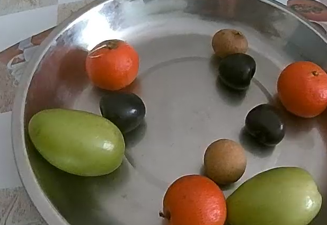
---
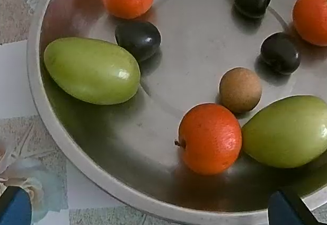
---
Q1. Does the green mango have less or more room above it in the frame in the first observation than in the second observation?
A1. more

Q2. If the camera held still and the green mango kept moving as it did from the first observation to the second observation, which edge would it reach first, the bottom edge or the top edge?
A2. the top edge

